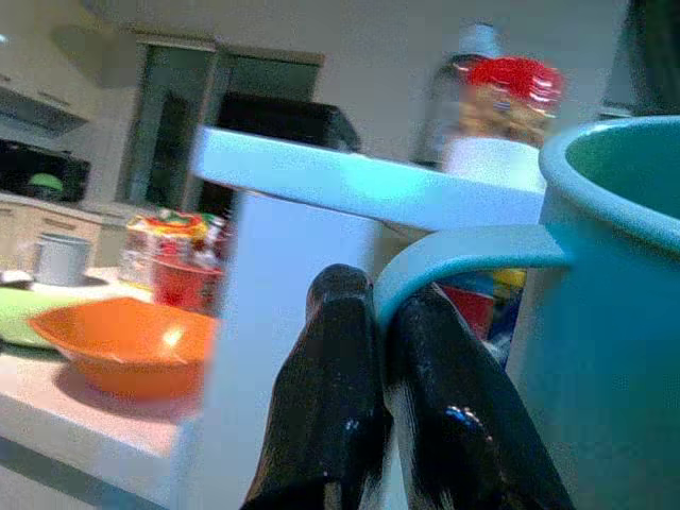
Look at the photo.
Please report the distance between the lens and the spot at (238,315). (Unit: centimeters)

30.6 centimeters

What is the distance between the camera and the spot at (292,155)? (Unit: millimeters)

296 millimeters

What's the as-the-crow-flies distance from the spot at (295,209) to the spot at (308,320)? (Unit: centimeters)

22.7 centimeters

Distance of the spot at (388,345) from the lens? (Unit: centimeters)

7.8 centimeters

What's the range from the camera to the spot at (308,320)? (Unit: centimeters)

7.6 centimeters

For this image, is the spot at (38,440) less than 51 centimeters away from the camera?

yes

